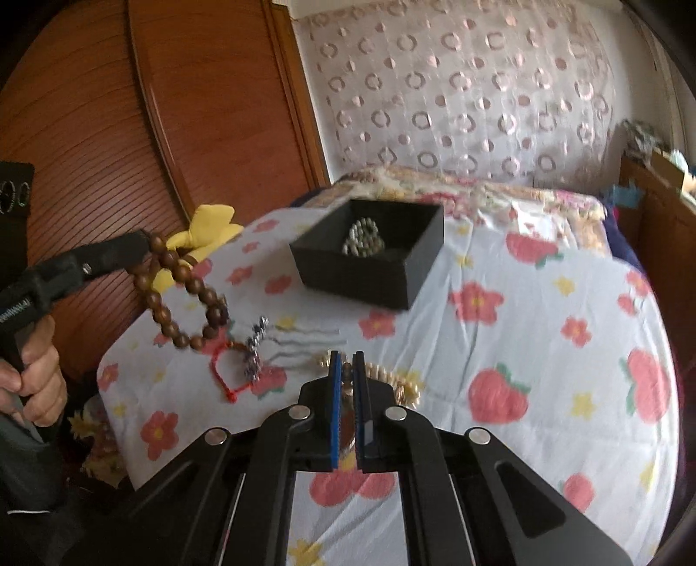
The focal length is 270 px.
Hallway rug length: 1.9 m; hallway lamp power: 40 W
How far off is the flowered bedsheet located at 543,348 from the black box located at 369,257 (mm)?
approx. 171 millimeters
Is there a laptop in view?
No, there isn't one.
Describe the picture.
A black gripper reaches over a white cloth printed with strawberries and flowers, where beaded bracelets lie near an open black box, while a hand-held black tool at the left carries a brown beaded bracelet.
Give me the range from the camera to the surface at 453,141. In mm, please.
approx. 1614 millimeters
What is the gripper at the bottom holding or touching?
Its jaws are closed around part of a pale beaded string.
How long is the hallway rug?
The hallway rug is 1.9 m long.
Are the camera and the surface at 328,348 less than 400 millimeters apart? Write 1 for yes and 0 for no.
1
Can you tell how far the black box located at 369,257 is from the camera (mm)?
approx. 221 millimeters
